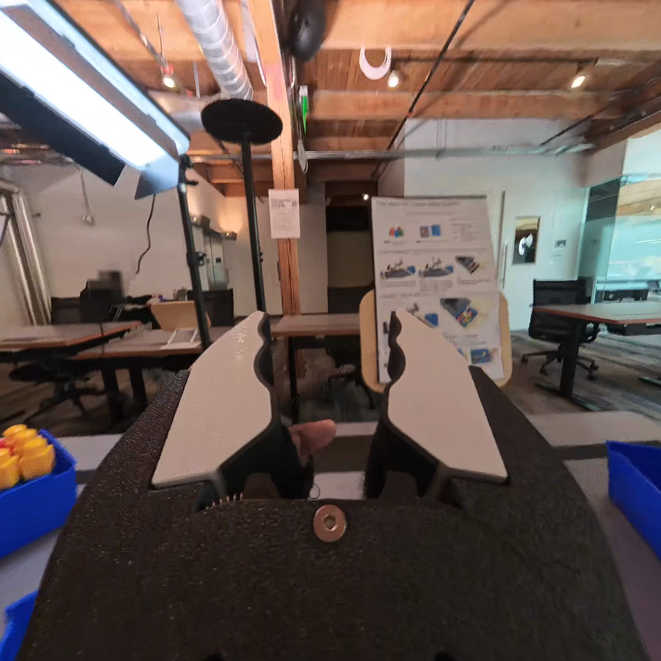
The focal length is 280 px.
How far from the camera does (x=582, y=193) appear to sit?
467.5 cm

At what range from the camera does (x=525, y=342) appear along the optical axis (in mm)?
4179

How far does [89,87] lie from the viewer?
405 millimetres

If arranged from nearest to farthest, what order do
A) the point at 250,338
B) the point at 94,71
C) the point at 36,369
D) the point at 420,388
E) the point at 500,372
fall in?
the point at 420,388 < the point at 250,338 < the point at 94,71 < the point at 500,372 < the point at 36,369

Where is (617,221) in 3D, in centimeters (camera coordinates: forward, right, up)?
(427.3, 441.6, 167.4)

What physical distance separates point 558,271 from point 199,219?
6.378 metres

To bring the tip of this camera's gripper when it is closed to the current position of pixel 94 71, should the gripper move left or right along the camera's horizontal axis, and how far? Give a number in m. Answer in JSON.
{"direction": "left", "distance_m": 0.366}

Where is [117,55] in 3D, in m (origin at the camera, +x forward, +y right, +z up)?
(2.430, -1.866, 2.406)

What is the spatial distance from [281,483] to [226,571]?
112 millimetres

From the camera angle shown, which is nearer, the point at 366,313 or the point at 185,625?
the point at 185,625

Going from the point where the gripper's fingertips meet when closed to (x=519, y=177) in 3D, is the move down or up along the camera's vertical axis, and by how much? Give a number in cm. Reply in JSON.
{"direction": "up", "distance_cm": 250.3}

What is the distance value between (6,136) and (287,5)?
370.5cm

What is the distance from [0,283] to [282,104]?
502.5 centimetres

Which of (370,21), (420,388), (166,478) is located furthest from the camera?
(370,21)

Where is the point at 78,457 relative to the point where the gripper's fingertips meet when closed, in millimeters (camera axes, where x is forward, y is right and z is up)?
(500, -585, -304)

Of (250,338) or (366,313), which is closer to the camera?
(250,338)

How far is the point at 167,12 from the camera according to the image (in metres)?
2.343

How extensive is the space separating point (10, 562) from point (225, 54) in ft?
9.077

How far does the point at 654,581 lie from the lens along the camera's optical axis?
0.361 meters

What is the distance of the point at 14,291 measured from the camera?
4.332 meters

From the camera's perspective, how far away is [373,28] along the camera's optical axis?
244.9cm

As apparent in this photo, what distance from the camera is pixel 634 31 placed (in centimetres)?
255.2

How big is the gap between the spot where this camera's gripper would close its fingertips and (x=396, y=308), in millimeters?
501

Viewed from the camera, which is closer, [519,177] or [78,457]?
[78,457]

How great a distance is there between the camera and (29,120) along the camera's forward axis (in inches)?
21.09

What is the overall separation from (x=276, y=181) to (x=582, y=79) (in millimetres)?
3730

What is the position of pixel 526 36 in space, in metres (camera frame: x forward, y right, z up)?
(2.519, 1.781, 2.672)
